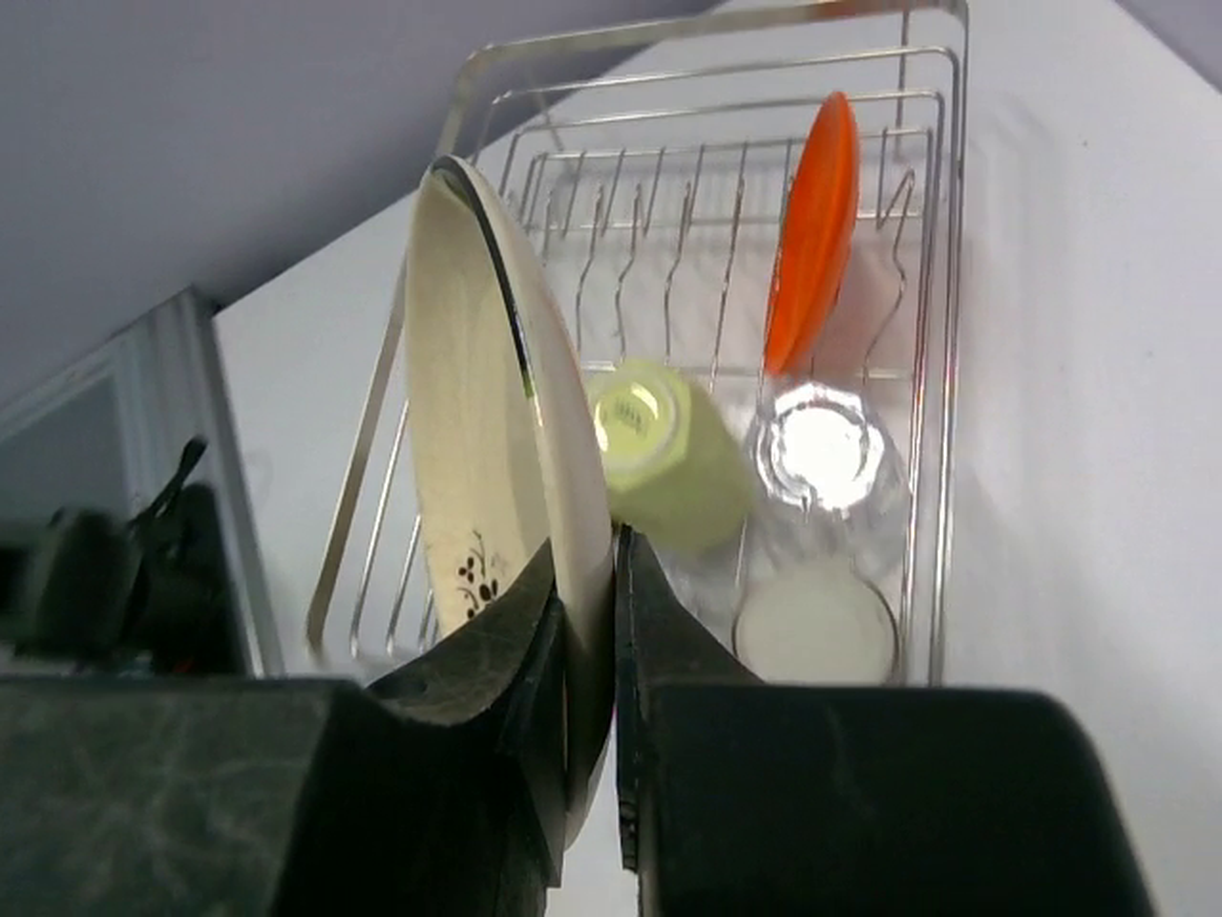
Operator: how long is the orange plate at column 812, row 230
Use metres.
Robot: 0.135 metres, roughly.
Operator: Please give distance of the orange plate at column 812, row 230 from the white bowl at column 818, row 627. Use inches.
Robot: Straight line: 7.3 inches.
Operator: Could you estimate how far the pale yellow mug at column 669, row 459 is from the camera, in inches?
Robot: The camera is 13.1 inches from the pale yellow mug at column 669, row 459.
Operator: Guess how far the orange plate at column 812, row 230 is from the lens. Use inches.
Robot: I'd estimate 14.1 inches.
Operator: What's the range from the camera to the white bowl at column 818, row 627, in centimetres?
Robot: Depth: 31.2 centimetres.
